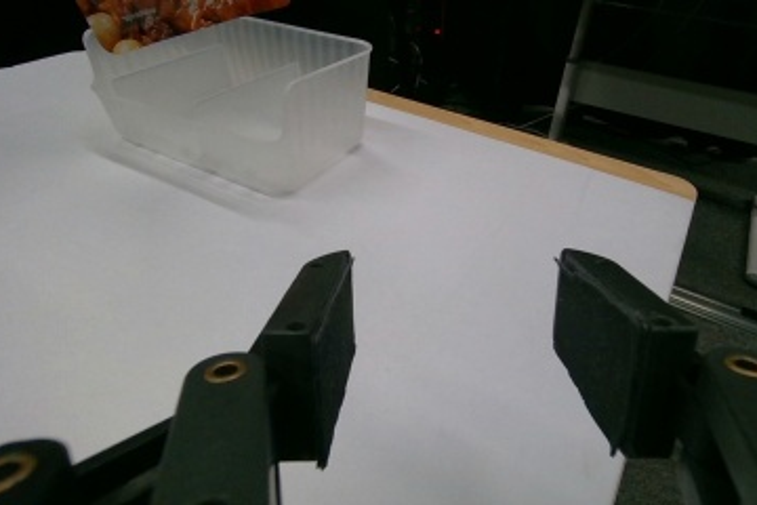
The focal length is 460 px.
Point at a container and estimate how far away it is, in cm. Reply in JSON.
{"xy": [234, 97], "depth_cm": 39.2}
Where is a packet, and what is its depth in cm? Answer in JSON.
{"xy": [133, 24], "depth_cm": 37.1}
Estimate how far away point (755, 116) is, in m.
1.41
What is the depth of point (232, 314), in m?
0.28
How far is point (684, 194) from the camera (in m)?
0.45
